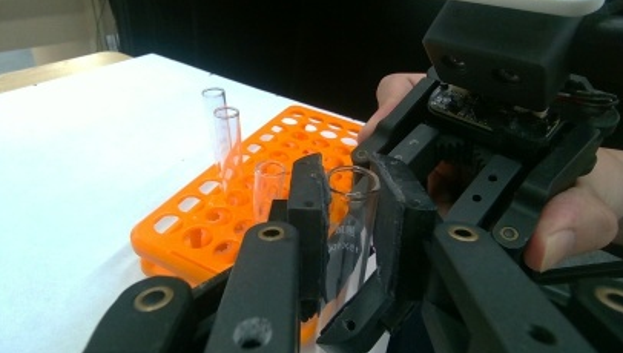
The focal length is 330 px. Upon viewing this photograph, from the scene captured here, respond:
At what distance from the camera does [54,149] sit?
1.084 feet

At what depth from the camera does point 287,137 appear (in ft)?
1.07

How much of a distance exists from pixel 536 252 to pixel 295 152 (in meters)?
0.22

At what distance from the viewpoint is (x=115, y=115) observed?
39.9 centimetres

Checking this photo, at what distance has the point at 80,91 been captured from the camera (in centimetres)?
43.4

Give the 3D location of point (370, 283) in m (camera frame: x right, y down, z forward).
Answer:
(0.017, 0.031, 0.097)

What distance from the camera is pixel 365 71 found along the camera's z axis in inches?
40.96

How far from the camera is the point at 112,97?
1.421 ft

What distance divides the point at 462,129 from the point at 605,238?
0.203ft

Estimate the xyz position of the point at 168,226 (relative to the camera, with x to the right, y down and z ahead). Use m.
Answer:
(-0.094, 0.033, 0.218)

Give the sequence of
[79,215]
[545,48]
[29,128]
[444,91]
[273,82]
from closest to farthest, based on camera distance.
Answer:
[545,48] → [444,91] → [79,215] → [29,128] → [273,82]

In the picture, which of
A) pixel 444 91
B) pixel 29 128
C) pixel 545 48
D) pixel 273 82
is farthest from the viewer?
pixel 273 82

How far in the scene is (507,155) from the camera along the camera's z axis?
12.4 cm

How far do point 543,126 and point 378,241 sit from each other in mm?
78

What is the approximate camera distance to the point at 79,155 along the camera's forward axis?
0.33m

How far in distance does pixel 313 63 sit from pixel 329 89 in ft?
0.33

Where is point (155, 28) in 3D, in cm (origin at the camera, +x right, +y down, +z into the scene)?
(-61.8, -58.7, 131.8)

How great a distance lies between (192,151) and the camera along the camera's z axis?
1.199 feet

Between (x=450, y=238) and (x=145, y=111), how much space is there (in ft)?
1.42

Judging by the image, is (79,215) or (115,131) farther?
(115,131)

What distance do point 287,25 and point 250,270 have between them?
3.843ft

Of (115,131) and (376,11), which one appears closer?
(115,131)

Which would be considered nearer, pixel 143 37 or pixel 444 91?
pixel 444 91
